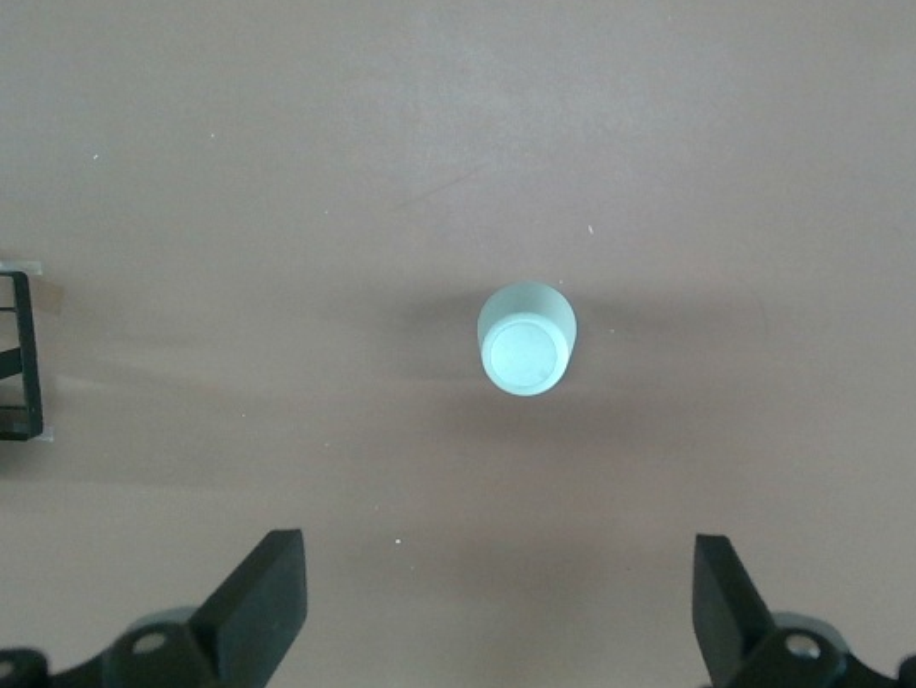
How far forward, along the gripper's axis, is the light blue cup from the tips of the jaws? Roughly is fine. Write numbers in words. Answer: twenty-six centimetres
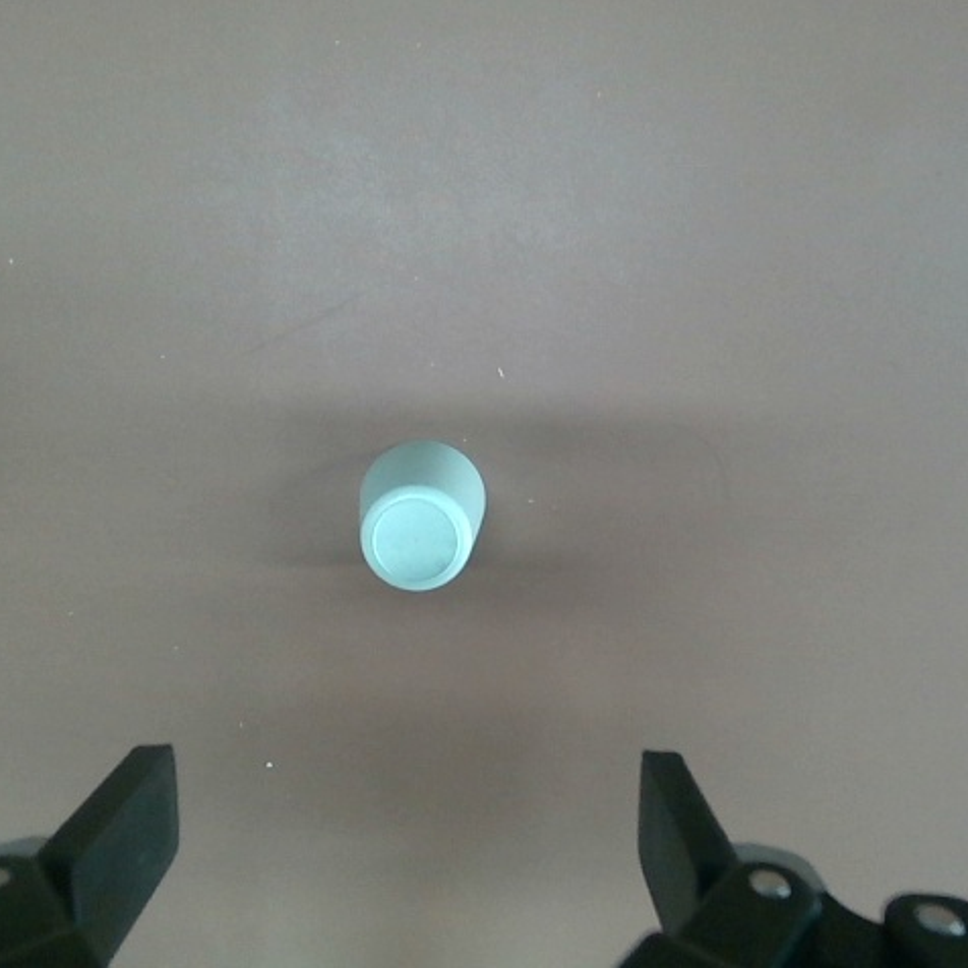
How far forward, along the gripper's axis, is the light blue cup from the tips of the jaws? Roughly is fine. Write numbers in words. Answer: twenty-three centimetres
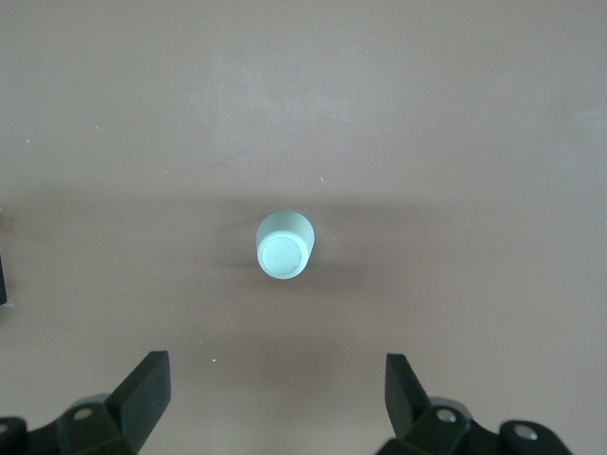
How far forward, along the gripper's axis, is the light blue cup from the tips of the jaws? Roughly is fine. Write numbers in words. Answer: twenty-four centimetres
